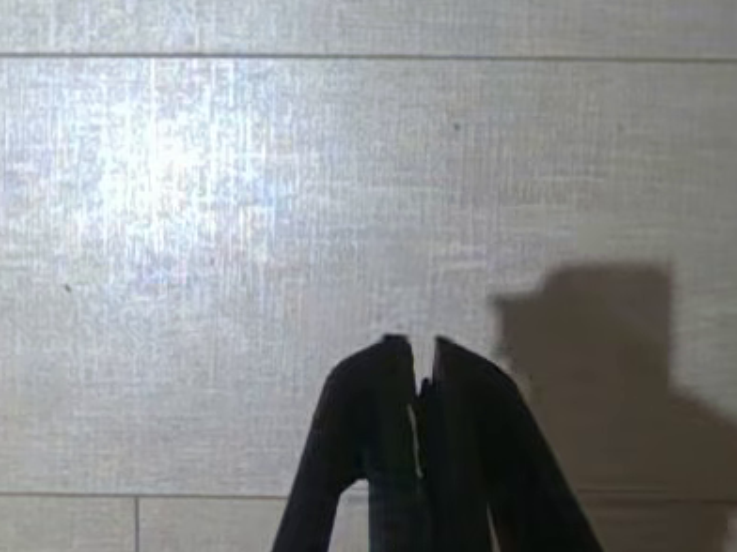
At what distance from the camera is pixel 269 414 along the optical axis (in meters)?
0.547

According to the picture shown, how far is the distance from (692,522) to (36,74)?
1.164 feet

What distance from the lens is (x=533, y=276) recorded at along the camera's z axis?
1.803 ft

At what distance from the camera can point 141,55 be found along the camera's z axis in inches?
21.30

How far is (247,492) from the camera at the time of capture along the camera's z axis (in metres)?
0.548

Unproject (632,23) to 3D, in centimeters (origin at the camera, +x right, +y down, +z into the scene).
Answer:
(11.2, -10.7, 54.7)

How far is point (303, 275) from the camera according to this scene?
1.793 feet

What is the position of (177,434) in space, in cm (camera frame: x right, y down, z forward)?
(-8.7, 7.2, 54.6)

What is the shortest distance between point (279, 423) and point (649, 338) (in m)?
0.170

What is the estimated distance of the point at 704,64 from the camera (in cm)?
54.9

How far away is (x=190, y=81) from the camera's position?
542 mm

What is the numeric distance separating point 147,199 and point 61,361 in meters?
0.082

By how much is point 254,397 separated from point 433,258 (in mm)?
101

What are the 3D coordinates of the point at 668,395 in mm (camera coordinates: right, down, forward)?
(134, 54, 554)

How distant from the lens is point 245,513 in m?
0.548

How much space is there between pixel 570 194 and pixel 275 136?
13.1 cm

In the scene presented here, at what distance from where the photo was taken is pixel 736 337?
0.554 m

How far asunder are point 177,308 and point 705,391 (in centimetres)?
23.9
